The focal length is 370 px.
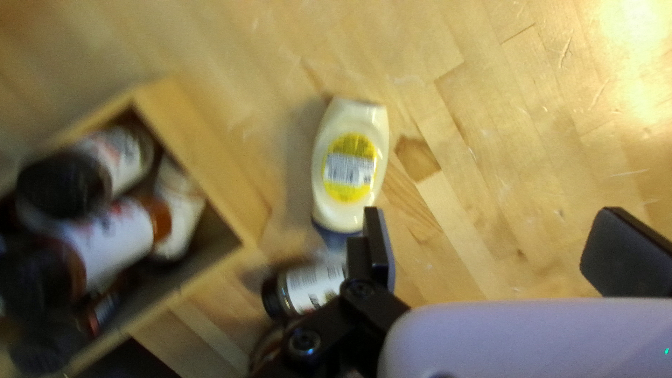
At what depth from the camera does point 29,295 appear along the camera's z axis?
8.30 inches

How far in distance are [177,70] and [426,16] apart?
0.206 m

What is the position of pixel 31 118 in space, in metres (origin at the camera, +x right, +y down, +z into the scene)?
(-0.272, -0.070, 0.330)

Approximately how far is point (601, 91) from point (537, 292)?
8.24 inches

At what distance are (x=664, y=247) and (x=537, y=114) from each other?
0.731 ft

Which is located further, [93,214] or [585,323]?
[93,214]

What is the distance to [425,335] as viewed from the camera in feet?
0.244

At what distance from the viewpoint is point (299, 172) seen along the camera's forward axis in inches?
13.50

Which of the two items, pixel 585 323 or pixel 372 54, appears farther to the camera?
pixel 372 54

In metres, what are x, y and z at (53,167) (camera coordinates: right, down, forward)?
(-0.175, -0.018, 0.228)

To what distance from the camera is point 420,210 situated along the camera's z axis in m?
0.355

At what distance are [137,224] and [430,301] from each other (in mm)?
301

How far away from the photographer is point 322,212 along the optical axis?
308mm

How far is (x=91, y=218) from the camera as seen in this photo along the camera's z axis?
24.3 cm

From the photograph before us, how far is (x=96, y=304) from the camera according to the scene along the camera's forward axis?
32.7 cm

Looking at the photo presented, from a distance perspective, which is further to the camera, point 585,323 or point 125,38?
point 125,38

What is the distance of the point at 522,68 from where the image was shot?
296 mm

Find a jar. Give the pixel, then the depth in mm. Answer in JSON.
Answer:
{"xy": [308, 288], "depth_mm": 348}
